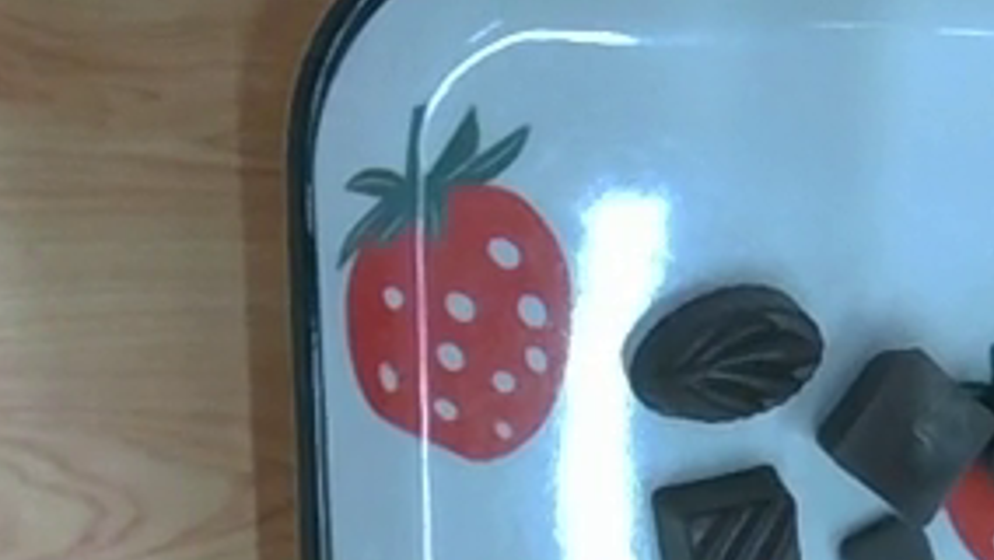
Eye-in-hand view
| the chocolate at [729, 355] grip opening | 0.9 inches |
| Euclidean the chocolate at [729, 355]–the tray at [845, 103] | 2.1 inches |
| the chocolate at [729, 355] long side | 1.4 inches |
